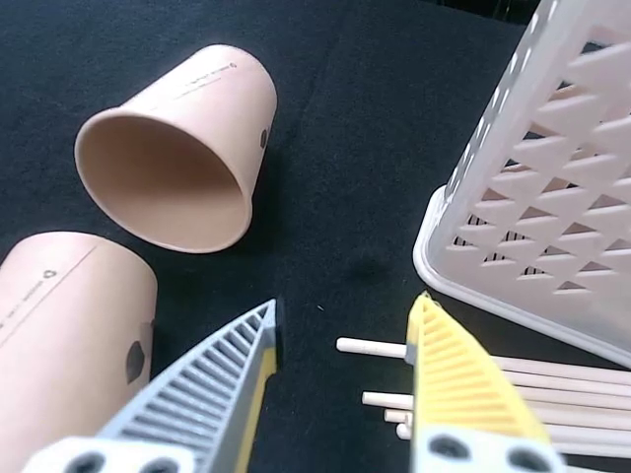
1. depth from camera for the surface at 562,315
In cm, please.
Around 20.0 cm.
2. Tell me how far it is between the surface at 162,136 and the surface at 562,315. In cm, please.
Around 20.2 cm.
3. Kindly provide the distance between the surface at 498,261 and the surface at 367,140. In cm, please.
Around 11.2 cm.
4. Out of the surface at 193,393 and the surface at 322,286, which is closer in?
The surface at 193,393.
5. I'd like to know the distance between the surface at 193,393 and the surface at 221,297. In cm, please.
Around 10.9 cm.
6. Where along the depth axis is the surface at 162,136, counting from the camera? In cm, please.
Around 21.8 cm.
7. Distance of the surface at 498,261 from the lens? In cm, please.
Around 19.1 cm.
